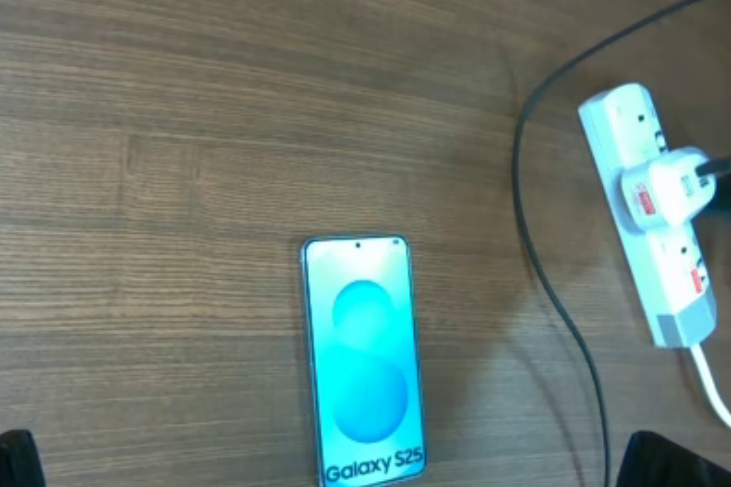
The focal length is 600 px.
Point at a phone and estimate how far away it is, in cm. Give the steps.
Pixel: (359, 285)
Endpoints: (353, 237), (375, 485)
Size in the image = sqrt((375 - 353)^2 + (485 - 237)^2) = 249 px
True size: about 14.5 cm
Distance = focal length * true size / size in the image = 600 * 14.5 / 249 = 34.9 cm
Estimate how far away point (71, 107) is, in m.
0.299
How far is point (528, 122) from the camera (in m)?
0.436
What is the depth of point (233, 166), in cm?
33.5
